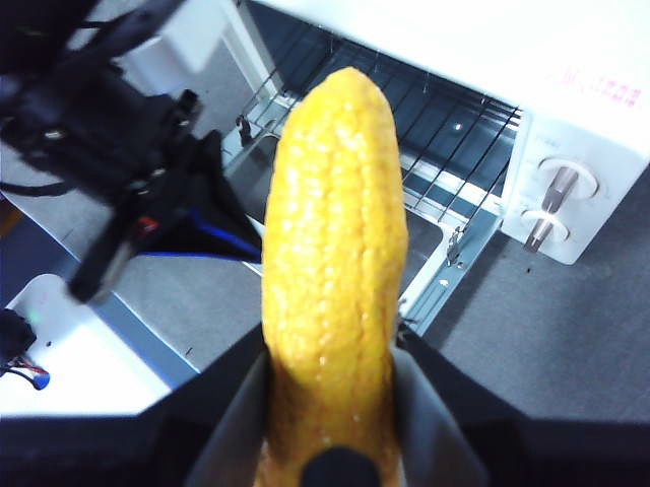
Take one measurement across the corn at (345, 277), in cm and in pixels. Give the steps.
Physical size ≈ 3.1 cm
Edges: (263, 275), (400, 279)
Apparent size = sqrt((400 - 263)^2 + (279 - 275)^2) = 137 px
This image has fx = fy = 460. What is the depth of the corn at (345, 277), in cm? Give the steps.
Depth = focal length * physical size / apparent size = 460 * 3.1 / 137 = 10.4 cm
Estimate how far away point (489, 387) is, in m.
0.387
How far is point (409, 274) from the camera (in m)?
0.434
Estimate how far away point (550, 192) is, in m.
0.278
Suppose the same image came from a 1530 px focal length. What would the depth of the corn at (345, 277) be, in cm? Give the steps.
Depth = focal length * physical size / apparent size = 1530 * 3.1 / 137 = 34.6 cm
